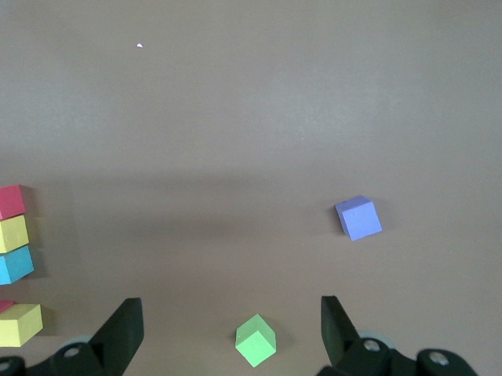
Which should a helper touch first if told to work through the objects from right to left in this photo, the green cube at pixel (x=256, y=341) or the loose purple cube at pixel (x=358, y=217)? The loose purple cube
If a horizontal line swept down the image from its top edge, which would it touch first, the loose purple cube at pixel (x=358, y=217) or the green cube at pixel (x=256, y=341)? The loose purple cube
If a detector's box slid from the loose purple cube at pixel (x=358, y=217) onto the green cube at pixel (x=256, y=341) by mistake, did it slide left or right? Left
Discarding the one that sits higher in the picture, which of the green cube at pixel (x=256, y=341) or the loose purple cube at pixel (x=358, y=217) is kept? The green cube
